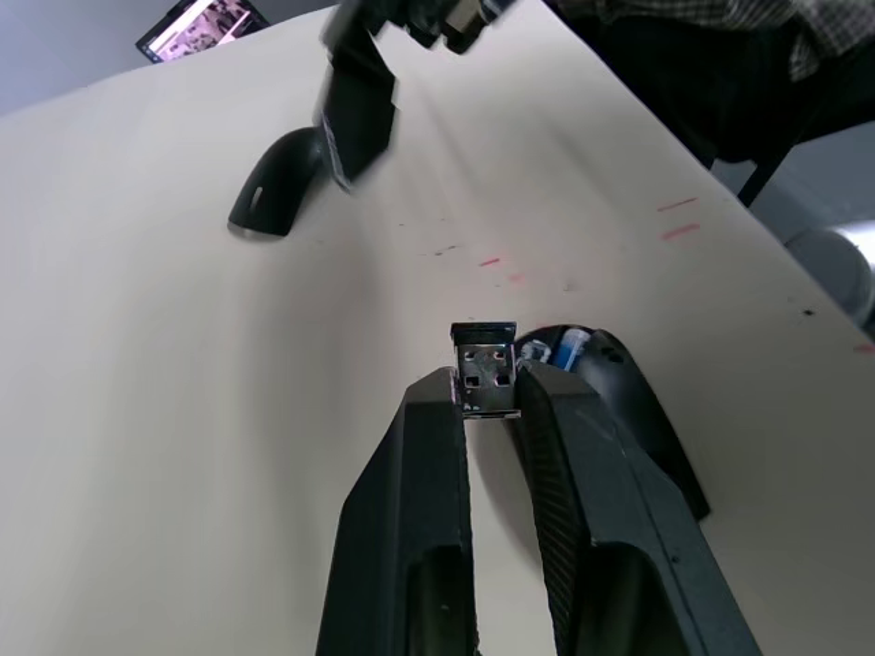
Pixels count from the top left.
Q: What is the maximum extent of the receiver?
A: 0.7 inches.
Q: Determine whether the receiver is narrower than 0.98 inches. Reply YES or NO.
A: YES.
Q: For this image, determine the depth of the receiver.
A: 4.1 inches.
